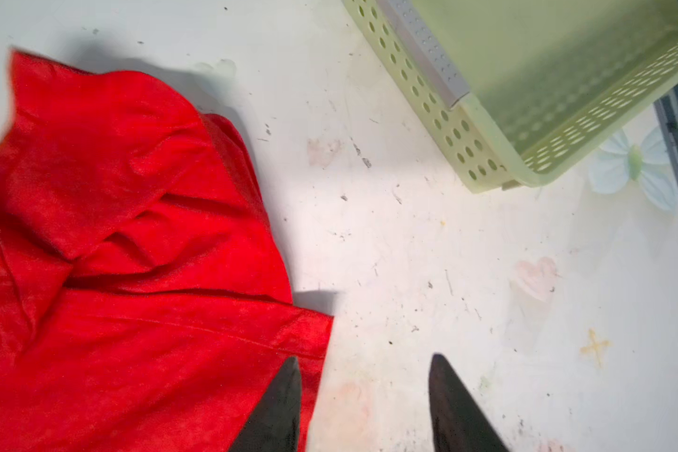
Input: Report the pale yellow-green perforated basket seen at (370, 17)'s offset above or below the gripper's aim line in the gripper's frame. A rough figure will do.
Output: up: 3 in
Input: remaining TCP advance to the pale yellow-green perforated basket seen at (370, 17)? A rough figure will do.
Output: about 8 in
